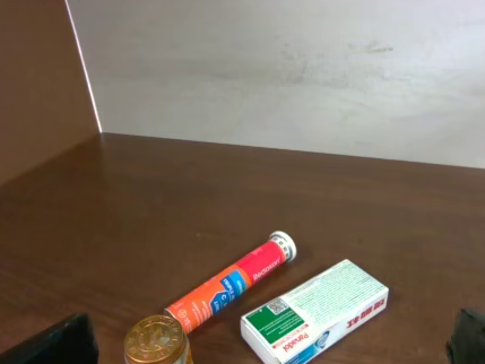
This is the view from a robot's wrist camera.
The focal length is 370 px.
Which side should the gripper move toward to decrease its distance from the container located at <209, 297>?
left

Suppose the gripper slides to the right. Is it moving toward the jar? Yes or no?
no

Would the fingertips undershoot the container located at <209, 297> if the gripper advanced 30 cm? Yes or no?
no

